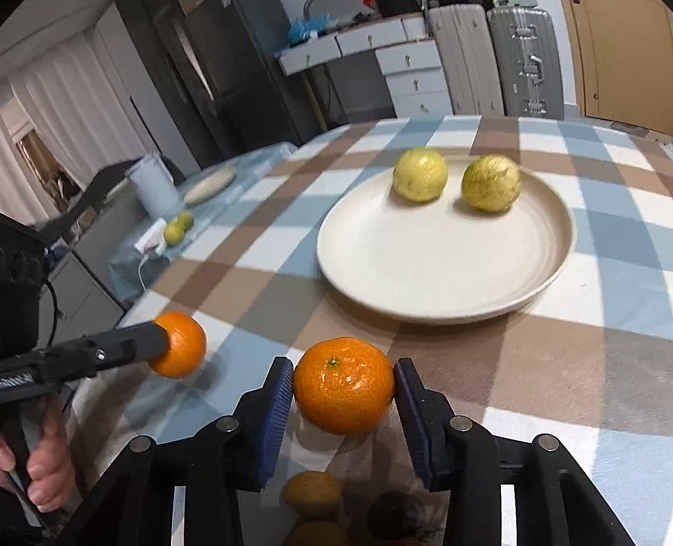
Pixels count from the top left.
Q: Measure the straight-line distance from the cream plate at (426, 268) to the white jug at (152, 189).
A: approx. 107.5 cm
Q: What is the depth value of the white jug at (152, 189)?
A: approx. 92.7 cm
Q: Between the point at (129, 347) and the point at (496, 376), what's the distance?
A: approx. 19.6 cm
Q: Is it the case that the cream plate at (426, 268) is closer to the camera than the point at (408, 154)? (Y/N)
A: Y
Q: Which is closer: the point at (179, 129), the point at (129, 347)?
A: the point at (129, 347)
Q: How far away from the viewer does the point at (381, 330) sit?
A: approx. 18.8 cm
